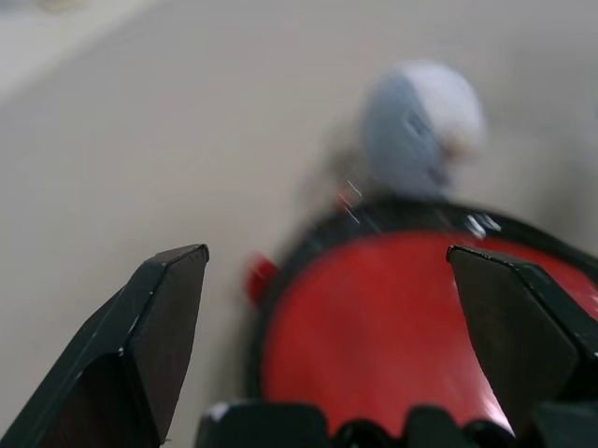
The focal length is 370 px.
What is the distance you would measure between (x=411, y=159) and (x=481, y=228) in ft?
0.18

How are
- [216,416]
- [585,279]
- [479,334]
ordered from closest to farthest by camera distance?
[216,416] → [479,334] → [585,279]

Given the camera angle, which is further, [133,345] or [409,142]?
[409,142]

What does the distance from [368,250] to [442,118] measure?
8.1 centimetres

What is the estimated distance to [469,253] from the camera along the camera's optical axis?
9.5 centimetres

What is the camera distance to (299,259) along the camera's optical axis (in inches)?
7.85

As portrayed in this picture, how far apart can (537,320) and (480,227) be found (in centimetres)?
14.9

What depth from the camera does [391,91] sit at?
206mm

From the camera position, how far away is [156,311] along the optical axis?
0.220 ft

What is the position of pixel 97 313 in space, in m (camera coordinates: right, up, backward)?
(-0.036, -0.016, -0.066)

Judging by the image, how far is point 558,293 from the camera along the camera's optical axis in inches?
2.73

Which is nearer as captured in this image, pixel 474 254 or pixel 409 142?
pixel 474 254

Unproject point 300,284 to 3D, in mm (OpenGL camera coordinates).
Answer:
(1, -29, -186)

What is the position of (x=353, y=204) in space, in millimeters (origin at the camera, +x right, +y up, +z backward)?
(34, 13, -227)

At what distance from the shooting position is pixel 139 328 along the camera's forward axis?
0.203ft

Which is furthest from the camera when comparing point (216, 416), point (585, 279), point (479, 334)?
point (585, 279)

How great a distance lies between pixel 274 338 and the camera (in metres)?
0.17

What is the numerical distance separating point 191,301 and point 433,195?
0.17 m

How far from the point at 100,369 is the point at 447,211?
0.650 feet

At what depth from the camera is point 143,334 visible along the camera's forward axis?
0.06 metres

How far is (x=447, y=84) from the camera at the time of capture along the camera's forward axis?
0.20m

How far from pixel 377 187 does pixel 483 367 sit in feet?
0.56

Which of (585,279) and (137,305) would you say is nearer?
(137,305)
